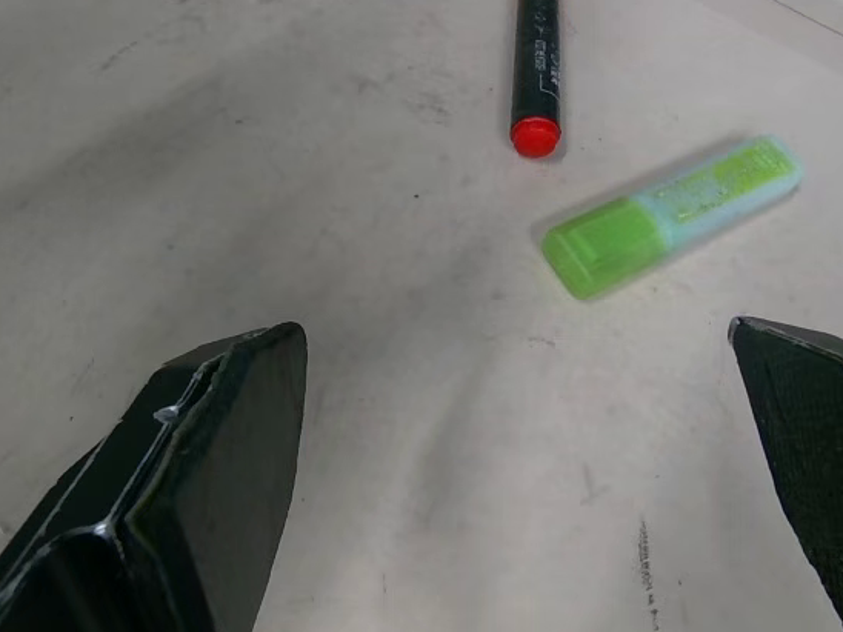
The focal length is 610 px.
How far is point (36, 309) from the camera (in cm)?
17.3
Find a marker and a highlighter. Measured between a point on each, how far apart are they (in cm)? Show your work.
Marker: pixel (537, 43), depth ≈ 23.5 cm
Highlighter: pixel (674, 214), depth ≈ 20.5 cm
Gap in the image plane ≈ 8.1 cm
Depth gap = 23.5 − 20.5 = 3.0 cm
Distance = √(gap in the image plane² + depth gap²) = √(8.1² + 3.0²) = 8.6 cm
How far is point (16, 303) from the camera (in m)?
0.173
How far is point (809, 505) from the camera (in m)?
0.079
